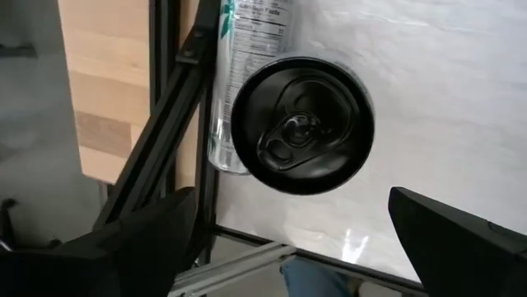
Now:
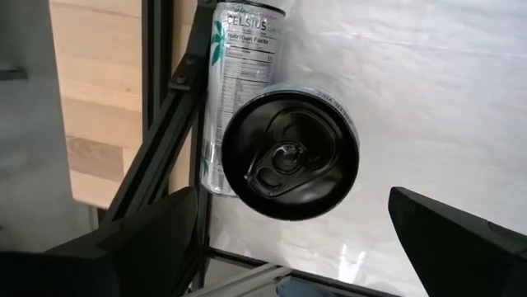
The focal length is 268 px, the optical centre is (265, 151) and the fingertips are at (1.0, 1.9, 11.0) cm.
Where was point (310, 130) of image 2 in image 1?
[323, 100]
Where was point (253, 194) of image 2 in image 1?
[262, 167]
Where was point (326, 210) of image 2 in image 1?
[336, 186]
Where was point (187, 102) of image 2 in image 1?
[195, 77]
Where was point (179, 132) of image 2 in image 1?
[186, 107]
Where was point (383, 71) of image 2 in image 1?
[396, 47]
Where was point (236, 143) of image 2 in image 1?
[246, 114]
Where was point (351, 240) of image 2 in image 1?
[357, 223]
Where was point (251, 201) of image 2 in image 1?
[260, 174]
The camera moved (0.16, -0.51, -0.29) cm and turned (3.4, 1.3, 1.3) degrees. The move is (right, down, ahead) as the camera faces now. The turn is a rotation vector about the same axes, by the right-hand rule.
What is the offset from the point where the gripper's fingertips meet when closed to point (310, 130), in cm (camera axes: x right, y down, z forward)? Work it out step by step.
Match in image 1: (323, 100)
Lens distortion: small
Corrected for the turn = (323, 100) rotated by (-3.4, -1.3, -1.3) degrees = (315, 115)
Disparity in y = 115 - 130 = -15 px
Pixels from centre = 115 - 151 = -36 px
Depth = (focal length · move down - pixels from centre · move ahead) / disparity = (268 · (-0.51) - (-36) · (-0.29)) / (-15) = (-136.68 - 10.44) / (-15) = -147.12 / (-15) = 9.8 cm
Right of the camera = (x - centre x) · depth / focal length = (310 - 265) · 9.8 / 268 = 1.6 cm
Down from the camera = (y - centre y) · depth / focal length = (130 - 151) · 9.8 / 268 = -0.8 cm
From the fingertips = (right, down, depth) - fingertips = (1.6, -0.8, 9.8) - (1.0, 1.9, 11.0) = (0.6, -2.7, -1.2) cm
Between the fingers? no
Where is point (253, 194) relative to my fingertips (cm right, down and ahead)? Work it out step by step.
Match in image 1: (262, 167)
Lens distortion: small
Corrected for the turn = (262, 167) rotated by (-3.4, -1.3, -1.3) degrees = (256, 183)
Disparity in y = 183 - 194 = -11 px
Pixels from centre = 183 - 151 = 32 px
Depth = (focal length · move down - pixels from centre · move ahead) / disparity = (268 · (-0.51) - 32 · (-0.29)) / (-11) = (-136.68 - (-9.28)) / (-11) = -127.4 / (-11) = 11.6 cm
Right of the camera = (x - centre x) · depth / focal length = (253 - 265) · 11.6 / 268 = -0.5 cm
Down from the camera = (y - centre y) · depth / focal length = (194 - 151) · 11.6 / 268 = 1.9 cm
From the fingertips = (right, down, depth) - fingertips = (-0.5, 1.9, 11.6) - (1.0, 1.9, 11.0) = (-1.5, 0.0, 0.6) cm
Between the fingers? maybe
